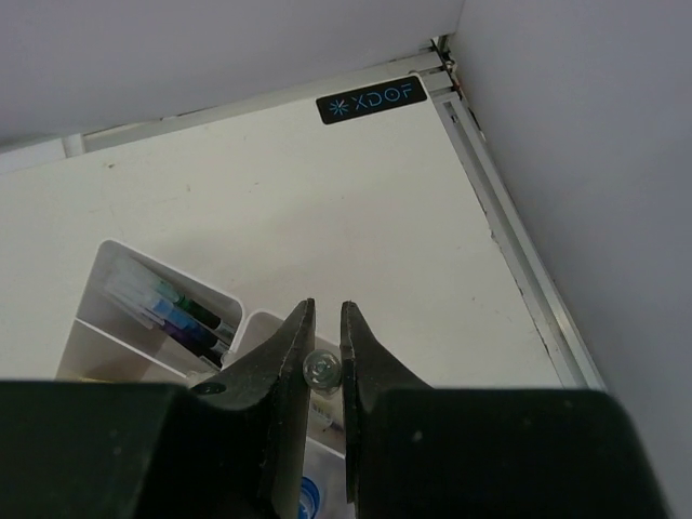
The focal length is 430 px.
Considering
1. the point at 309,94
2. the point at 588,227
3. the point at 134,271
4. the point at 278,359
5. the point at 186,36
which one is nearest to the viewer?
the point at 278,359

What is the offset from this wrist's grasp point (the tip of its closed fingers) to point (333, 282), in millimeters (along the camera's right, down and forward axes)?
(-5, -2, 217)

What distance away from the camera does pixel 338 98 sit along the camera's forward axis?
0.430 metres

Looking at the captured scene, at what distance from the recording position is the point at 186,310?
27.3 centimetres

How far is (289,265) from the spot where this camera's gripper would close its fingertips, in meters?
0.226

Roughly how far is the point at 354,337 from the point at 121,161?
388mm

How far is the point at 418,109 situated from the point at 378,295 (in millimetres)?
199

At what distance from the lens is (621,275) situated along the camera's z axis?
0.319 meters

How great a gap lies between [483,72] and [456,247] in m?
0.190

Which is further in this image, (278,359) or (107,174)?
(107,174)

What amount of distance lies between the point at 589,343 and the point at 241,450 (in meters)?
0.391

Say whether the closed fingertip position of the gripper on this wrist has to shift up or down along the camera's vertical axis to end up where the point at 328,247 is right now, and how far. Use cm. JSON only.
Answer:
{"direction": "up", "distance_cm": 3.3}

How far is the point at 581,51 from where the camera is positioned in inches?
11.75

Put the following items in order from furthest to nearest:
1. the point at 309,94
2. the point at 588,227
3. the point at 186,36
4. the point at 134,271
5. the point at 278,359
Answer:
the point at 309,94, the point at 186,36, the point at 588,227, the point at 134,271, the point at 278,359

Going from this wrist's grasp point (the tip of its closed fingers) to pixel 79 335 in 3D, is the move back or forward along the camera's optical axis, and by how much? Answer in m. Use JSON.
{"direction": "forward", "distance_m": 0.096}

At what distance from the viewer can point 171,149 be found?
16.09 inches

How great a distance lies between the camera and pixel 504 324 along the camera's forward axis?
0.355 metres

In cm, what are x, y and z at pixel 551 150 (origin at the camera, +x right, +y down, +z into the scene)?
(17.5, -9.8, 35.8)

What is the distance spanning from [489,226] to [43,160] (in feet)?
1.423

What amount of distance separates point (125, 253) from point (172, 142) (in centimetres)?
21.3

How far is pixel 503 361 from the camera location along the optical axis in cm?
34.5

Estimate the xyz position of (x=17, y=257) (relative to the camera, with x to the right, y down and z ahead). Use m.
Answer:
(-0.292, -0.007, 0.371)

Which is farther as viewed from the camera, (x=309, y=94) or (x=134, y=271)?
(x=309, y=94)

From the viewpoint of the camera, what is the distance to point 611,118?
0.950ft

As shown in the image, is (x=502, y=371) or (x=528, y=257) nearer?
(x=502, y=371)

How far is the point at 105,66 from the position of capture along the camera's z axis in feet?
1.244

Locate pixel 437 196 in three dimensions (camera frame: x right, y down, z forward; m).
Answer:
(0.085, -0.065, 0.394)
